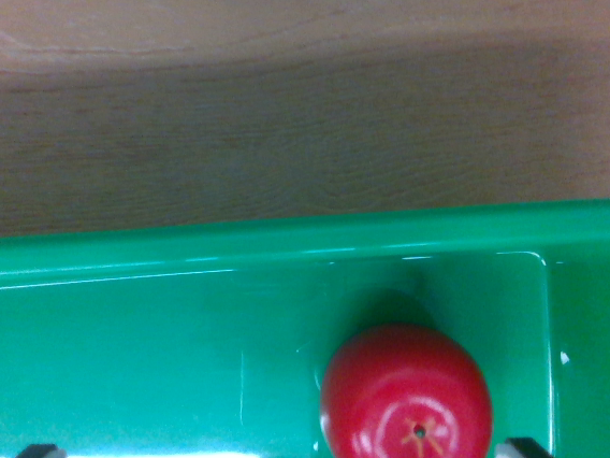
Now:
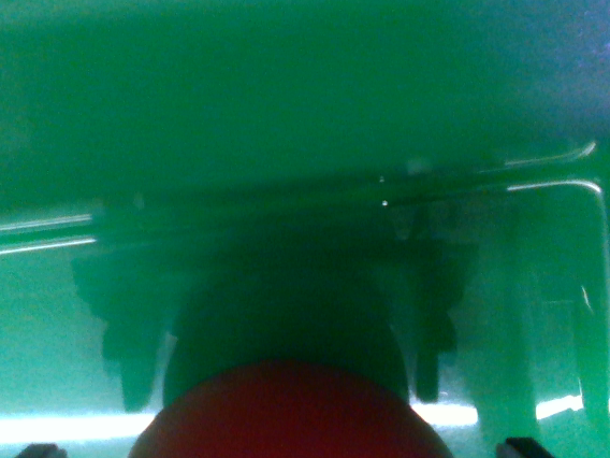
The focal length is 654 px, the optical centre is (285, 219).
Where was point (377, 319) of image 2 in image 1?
[432, 312]
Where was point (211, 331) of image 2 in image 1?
[350, 313]
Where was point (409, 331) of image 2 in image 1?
[447, 319]
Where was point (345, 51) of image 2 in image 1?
[424, 185]
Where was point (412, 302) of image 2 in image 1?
[449, 305]
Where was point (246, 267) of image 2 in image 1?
[370, 282]
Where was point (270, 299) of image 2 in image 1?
[380, 299]
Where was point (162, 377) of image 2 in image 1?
[325, 334]
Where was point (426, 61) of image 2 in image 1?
[461, 192]
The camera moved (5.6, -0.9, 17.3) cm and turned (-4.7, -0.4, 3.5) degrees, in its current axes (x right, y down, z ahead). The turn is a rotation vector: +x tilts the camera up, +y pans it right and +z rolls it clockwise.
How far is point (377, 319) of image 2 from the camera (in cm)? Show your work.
Match in image 1: (432, 312)
Lens distortion: small
Corrected for the turn = (432, 312) rotated by (4.7, 0.4, -3.5) degrees = (439, 249)
Parallax in y = 249 - 319 = -70 px
Pixels from centre = 249 - 219 = 30 px
Depth = (focal length * move down - pixels from centre * move ahead) / parallax = (654 * (-0.9) - 30 * 17.3) / (-70) = (-588.6 - 519) / (-70) = -1107.6 / (-70) = 15.8 cm
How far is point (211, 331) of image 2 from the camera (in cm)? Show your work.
Match in image 1: (350, 313)
Lens distortion: small
Corrected for the turn = (350, 313) rotated by (4.7, 0.4, -3.5) degrees = (358, 255)
Parallax in x = 358 - 211 = 147 px
Pixels from centre = 358 - 285 = 73 px
Depth = (focal length * move right - pixels from centre * move ahead) / parallax = (654 * 5.6 - 73 * 17.3) / 147 = (3662.4 - 1262.9) / 147 = 2399.5 / 147 = 16.3 cm
